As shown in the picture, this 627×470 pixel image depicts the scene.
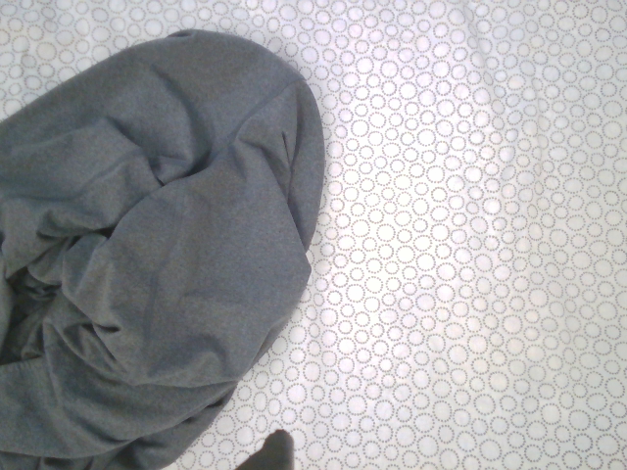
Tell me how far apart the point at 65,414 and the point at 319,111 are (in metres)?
0.28

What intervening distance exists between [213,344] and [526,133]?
287 millimetres

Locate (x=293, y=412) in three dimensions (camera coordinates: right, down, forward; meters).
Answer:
(-0.017, 0.144, 0.465)

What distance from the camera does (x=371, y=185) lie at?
46.9cm

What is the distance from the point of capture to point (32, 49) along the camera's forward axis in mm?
479

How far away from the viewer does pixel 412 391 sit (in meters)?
0.46

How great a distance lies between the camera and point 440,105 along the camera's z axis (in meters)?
0.47

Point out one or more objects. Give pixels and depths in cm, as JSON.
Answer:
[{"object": "clothes", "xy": [157, 255], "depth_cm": 40.9}]

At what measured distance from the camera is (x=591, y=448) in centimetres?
45.9

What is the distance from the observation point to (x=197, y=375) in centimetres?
40.6

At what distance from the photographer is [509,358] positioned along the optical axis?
1.518 feet

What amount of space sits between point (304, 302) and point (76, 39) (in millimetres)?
277

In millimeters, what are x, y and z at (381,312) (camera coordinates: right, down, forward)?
(52, 66, 466)

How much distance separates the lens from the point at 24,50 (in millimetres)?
479

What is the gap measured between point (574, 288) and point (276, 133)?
0.846ft
